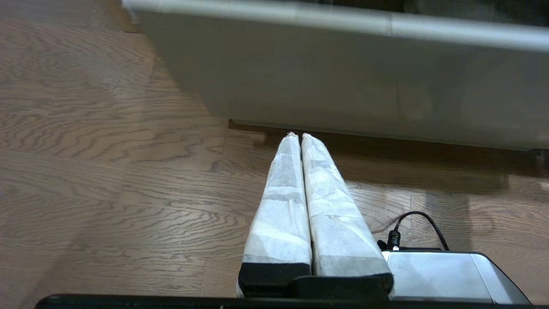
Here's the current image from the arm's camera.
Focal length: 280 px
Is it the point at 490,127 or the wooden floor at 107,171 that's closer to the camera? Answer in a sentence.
Looking at the point at 490,127 and the wooden floor at 107,171, what sits nearer the lens is the point at 490,127.
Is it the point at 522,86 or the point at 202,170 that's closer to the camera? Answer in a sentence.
Looking at the point at 522,86 and the point at 202,170, what sits nearer the lens is the point at 522,86.
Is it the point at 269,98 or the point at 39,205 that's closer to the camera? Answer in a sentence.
Looking at the point at 269,98 and the point at 39,205, what sits nearer the lens is the point at 269,98.
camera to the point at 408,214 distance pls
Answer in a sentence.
In this image, the depth of the point at 408,214 is roughly 0.850 metres.
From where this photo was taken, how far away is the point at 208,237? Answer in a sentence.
The camera sees the point at 208,237 at a depth of 0.849 metres.
